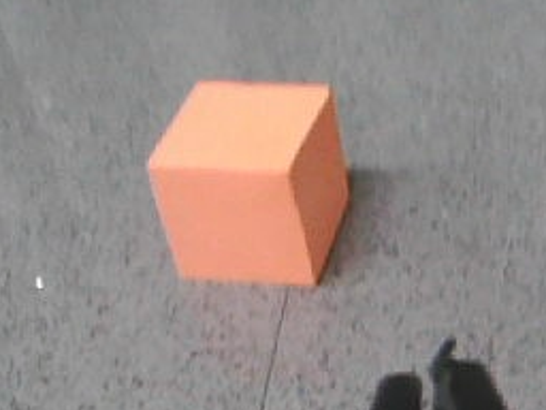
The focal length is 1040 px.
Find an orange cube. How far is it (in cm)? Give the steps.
Location: (248, 163)
Endpoints: (244, 281), (249, 85)
Size in pixels = √((249 - 244)² + (281 - 85)²) = 196 px
True size ≈ 8.3 cm
Distance = focal length · true size / size in pixels = 1040 · 8.3 / 196 = 44.0 cm
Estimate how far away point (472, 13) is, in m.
0.606
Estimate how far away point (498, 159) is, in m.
0.491
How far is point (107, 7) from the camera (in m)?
0.657
